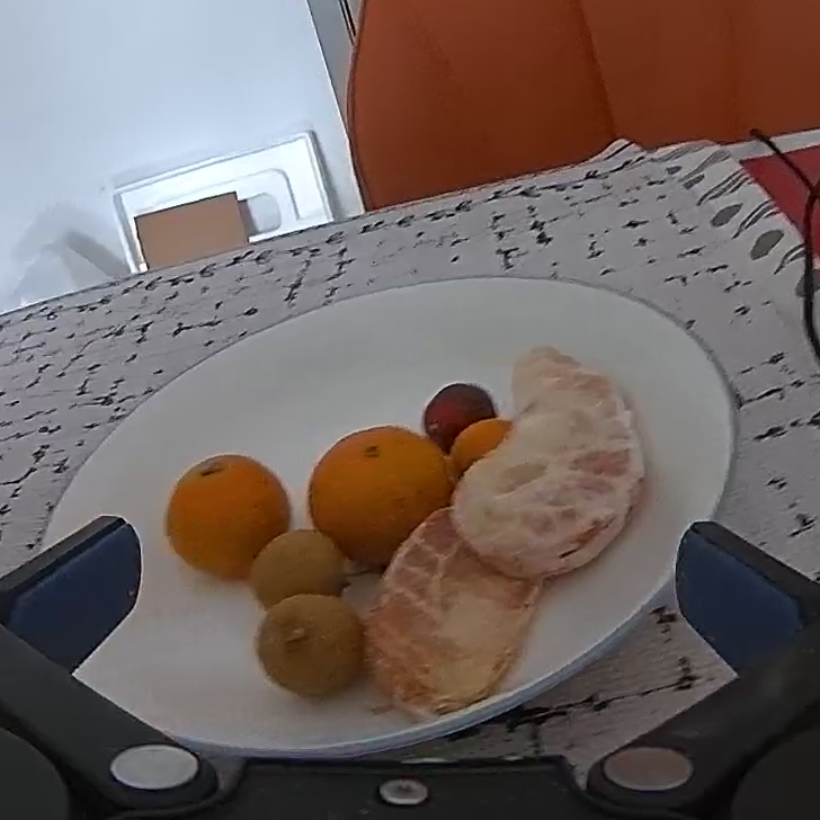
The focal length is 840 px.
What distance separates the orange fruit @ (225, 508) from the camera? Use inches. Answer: About 9.3 in.
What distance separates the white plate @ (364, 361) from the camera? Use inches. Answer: About 12.2 in.
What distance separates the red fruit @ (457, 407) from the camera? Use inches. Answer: About 10.2 in.
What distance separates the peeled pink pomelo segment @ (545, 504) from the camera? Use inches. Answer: About 8.1 in.
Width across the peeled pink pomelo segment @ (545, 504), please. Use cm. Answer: About 3.9 cm.
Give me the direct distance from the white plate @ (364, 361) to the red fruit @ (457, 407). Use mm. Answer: About 60 mm.
